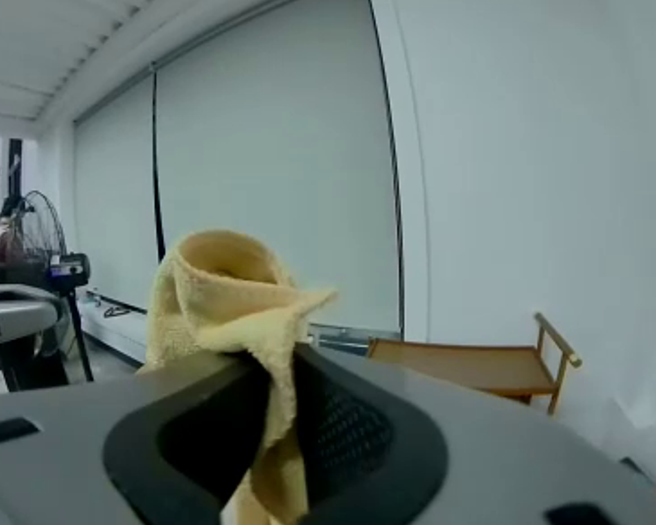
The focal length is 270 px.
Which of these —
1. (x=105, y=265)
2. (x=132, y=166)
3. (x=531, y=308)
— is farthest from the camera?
(x=105, y=265)

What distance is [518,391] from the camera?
776 millimetres

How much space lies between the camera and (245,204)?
157.4 centimetres

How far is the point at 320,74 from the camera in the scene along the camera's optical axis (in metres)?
1.253

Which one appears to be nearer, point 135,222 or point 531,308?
point 531,308

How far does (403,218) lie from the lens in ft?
3.629

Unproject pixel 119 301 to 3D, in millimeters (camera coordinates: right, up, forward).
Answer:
(-2059, -464, 2287)

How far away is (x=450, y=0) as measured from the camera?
0.816 meters

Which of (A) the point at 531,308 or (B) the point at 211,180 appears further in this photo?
(B) the point at 211,180

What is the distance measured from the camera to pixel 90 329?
2261 millimetres

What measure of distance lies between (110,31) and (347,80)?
7.046ft

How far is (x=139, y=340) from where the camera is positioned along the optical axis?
190.9 cm

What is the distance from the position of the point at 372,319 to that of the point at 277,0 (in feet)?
6.499

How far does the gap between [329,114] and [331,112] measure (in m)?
0.014

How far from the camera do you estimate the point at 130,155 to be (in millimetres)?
1898

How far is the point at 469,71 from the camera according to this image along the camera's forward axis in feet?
2.899

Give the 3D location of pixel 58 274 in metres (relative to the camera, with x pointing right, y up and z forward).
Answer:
(-1.232, -0.110, 0.917)

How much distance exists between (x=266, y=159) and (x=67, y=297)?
4.347ft

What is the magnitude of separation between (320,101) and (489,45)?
855 millimetres

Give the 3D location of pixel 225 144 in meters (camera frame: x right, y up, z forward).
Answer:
(-0.649, 0.744, 1.540)

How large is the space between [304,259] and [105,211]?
222.6cm

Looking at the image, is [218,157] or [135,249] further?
[135,249]

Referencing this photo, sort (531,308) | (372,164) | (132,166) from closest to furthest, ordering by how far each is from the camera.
(531,308)
(372,164)
(132,166)
